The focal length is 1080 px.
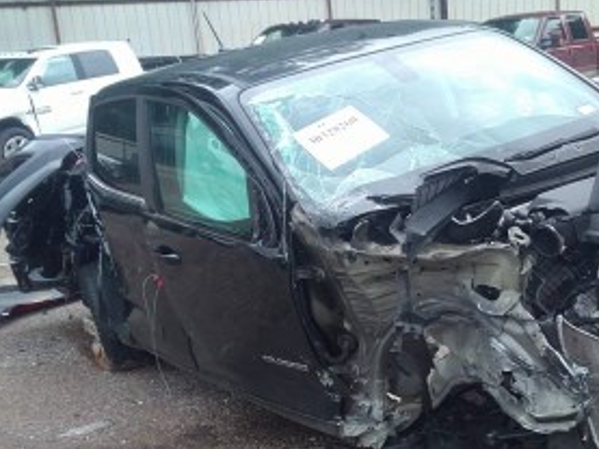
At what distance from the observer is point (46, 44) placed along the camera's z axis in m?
22.7

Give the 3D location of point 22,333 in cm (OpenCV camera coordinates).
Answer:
(-197, 80, 803)

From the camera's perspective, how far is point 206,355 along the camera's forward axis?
17.2ft

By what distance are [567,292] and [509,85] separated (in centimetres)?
185

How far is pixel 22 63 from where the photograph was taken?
17781mm

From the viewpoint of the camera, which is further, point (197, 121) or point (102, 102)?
point (102, 102)

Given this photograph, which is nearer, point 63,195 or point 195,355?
point 195,355

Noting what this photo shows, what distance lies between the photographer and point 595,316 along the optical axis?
356 cm

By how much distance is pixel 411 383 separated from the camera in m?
4.00

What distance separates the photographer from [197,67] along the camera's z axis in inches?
215

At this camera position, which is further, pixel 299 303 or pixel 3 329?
pixel 3 329

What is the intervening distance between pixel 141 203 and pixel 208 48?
1840 centimetres

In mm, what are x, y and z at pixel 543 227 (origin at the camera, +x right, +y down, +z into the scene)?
(827, 8, 3606)

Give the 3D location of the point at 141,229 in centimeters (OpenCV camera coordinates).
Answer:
(-77, 3, 552)

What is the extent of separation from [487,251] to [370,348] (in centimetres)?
76

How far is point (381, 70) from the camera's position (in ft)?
16.9

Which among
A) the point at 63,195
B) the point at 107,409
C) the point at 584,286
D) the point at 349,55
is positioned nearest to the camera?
the point at 584,286

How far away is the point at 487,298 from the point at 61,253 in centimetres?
470

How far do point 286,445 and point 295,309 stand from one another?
1171 mm

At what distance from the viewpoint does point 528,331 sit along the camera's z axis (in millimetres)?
3428

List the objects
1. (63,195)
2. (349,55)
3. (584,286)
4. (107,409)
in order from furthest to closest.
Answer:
(63,195) → (107,409) → (349,55) → (584,286)

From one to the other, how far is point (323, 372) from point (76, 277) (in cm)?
315

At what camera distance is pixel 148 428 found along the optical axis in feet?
19.1
